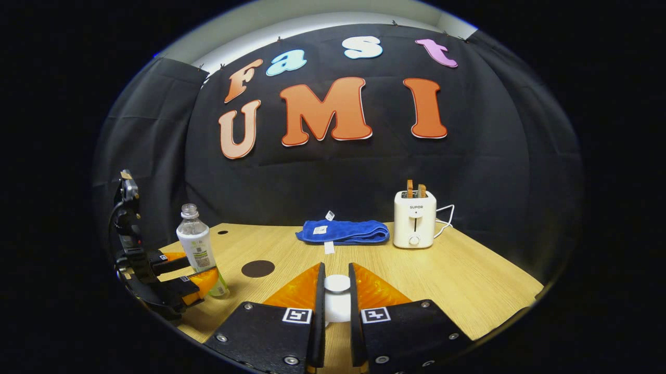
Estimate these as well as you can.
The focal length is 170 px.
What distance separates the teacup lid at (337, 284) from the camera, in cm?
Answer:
11 cm
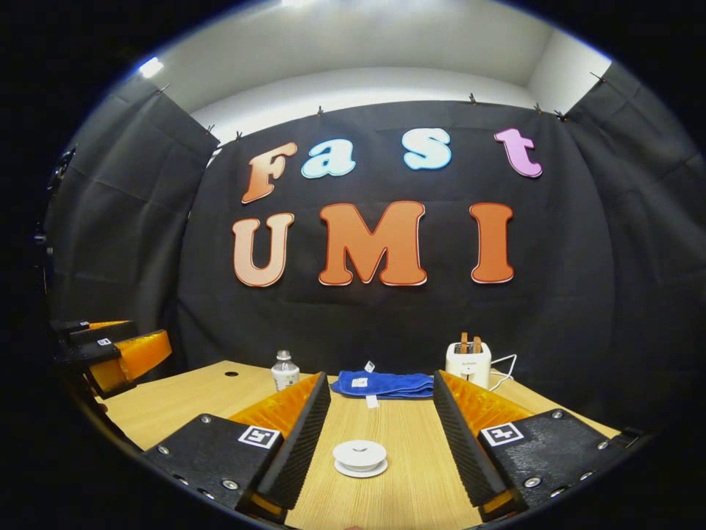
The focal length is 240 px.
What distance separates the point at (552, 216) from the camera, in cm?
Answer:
58 cm
